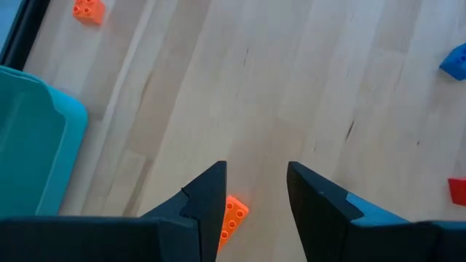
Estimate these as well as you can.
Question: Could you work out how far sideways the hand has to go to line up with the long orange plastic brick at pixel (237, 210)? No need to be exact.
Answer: left: 8 mm

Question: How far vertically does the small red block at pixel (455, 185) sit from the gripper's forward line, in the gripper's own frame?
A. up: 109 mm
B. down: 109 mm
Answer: B

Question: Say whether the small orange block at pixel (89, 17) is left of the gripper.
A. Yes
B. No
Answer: A

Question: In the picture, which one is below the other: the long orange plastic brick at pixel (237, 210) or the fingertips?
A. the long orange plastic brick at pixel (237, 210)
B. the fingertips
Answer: A

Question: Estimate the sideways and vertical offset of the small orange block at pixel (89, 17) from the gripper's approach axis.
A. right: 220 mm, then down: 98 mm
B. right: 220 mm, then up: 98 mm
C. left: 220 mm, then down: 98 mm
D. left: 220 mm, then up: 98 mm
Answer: D

